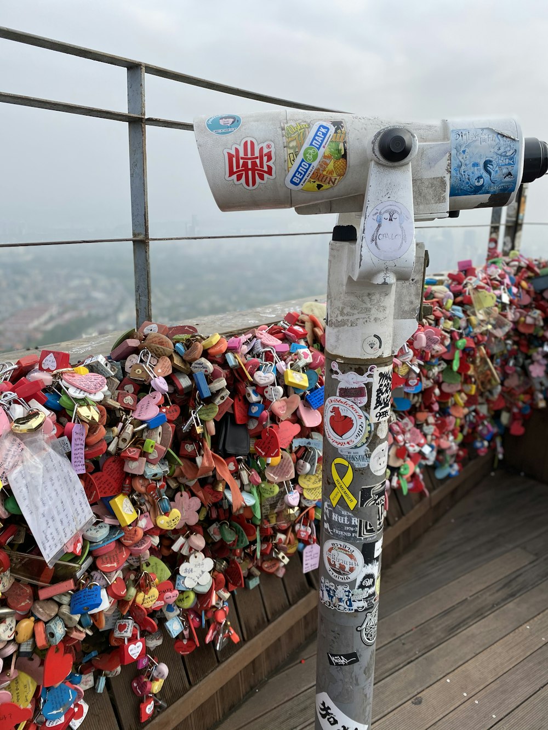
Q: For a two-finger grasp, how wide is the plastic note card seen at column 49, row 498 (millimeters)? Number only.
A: 90
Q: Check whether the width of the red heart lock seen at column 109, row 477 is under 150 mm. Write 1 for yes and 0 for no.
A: 1
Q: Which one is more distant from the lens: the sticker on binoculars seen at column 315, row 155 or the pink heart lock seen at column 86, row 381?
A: pink heart lock
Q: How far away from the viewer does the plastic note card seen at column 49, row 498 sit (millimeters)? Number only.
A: 1033
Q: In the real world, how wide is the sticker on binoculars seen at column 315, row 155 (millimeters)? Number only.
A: 88
